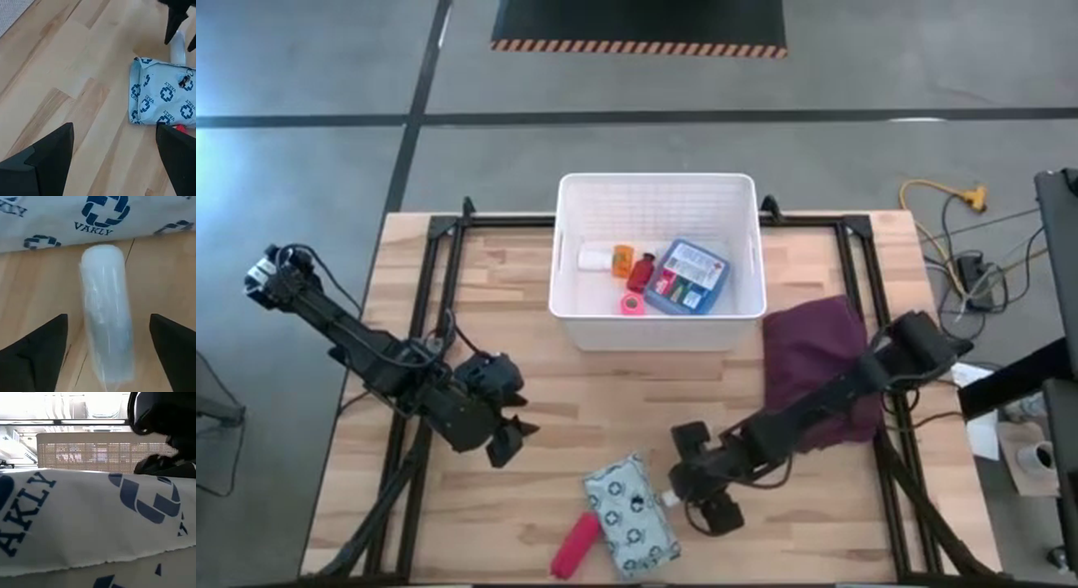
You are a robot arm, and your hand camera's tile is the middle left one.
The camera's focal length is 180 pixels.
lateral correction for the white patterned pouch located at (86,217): Left.
